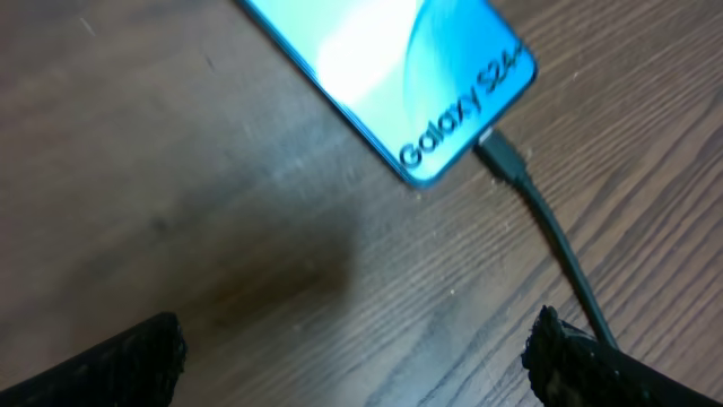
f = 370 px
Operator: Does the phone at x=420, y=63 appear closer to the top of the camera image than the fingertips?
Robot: yes
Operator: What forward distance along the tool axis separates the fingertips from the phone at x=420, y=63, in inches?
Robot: 3.1
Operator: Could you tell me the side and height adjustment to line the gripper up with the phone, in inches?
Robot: right 0.9; up 2.3
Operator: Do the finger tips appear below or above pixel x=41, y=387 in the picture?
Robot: above
